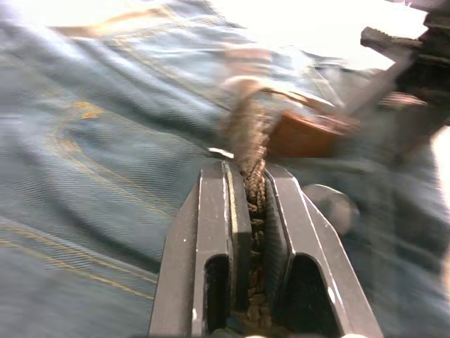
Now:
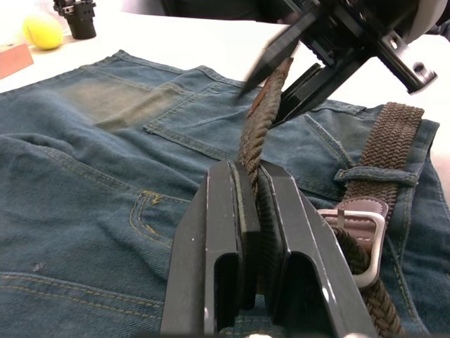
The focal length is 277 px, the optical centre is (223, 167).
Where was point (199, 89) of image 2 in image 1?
[191, 19]
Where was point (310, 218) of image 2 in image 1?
on the gripper
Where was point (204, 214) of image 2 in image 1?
on the gripper
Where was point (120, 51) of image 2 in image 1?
out of view
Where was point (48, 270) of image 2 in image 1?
out of view
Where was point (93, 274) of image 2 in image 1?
out of view
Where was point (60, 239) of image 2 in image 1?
out of view
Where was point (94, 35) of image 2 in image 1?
out of view
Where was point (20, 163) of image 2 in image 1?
out of view
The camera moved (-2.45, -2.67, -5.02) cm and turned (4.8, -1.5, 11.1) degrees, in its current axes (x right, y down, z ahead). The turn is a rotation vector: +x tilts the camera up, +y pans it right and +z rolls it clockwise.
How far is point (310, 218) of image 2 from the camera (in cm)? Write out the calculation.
Match in image 1: it moves with the camera, so can't triangulate
Depth by eye ≈ 6.5 cm
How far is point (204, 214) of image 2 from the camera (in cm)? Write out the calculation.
Match in image 1: it moves with the camera, so can't triangulate
Depth by eye ≈ 6.6 cm
